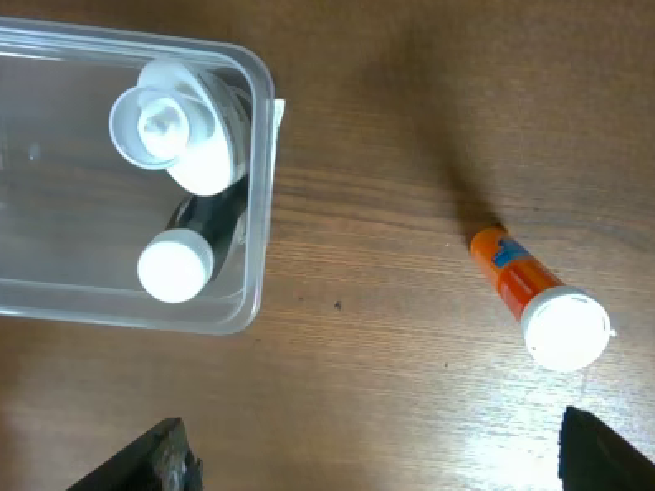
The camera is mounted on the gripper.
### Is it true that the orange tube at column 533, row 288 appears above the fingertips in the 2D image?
Yes.

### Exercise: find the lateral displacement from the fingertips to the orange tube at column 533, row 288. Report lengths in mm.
79 mm right, approximately.

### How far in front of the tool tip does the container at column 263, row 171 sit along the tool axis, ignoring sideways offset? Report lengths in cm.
Close to 16.2 cm.

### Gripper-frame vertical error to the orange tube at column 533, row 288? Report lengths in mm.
You'd move 44 mm down.

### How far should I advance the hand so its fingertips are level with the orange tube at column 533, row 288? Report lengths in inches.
Roughly 5.5 in.

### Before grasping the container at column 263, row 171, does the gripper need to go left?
yes

